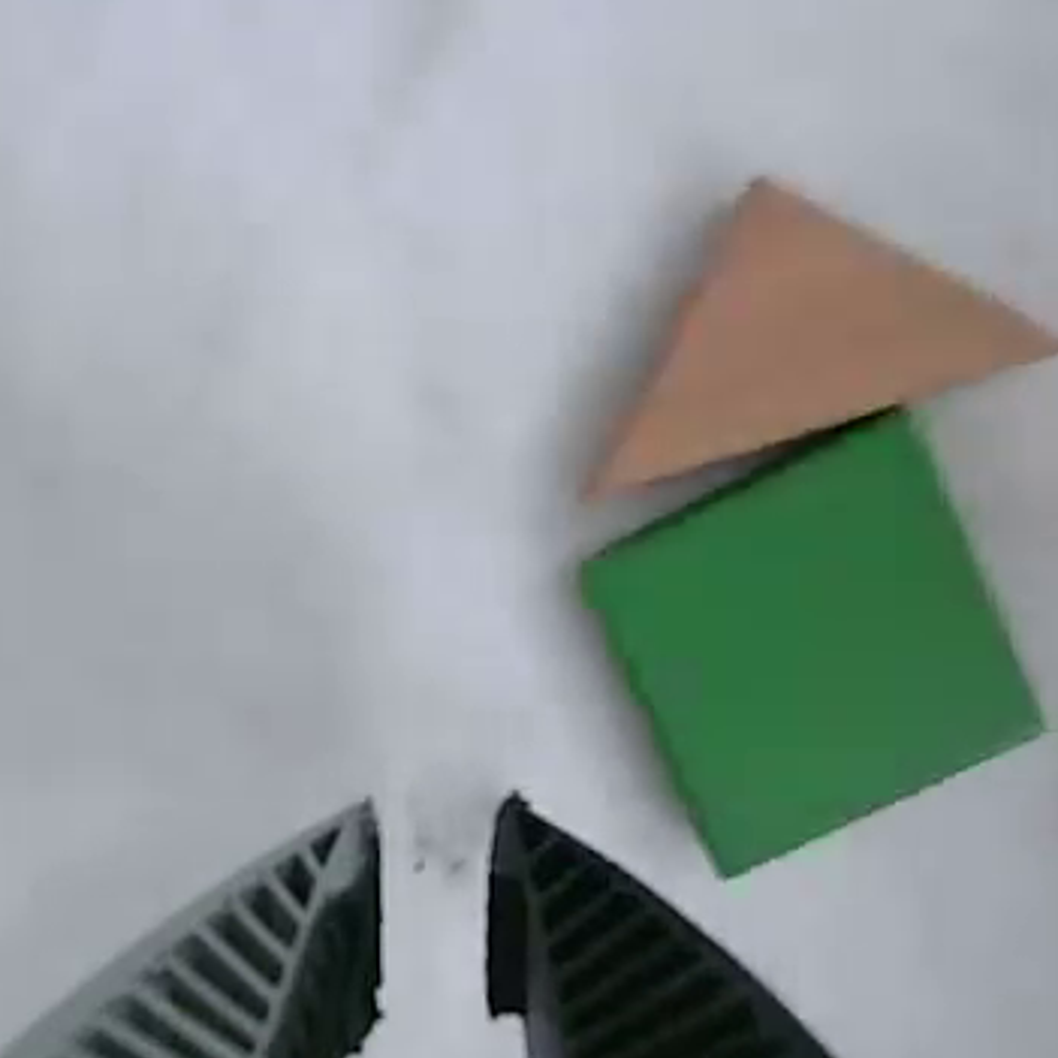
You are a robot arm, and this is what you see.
Which is nearer to bumping into the top border of the picture: the green square located at (806, 631) or the tan triangle located at (812, 324)?
1. the tan triangle 2. the green square
1. the tan triangle
Moving the green square located at (806, 631) away from the photo's centre by pushing: which side is the pusher on, right or left?
1. left 2. right
1. left
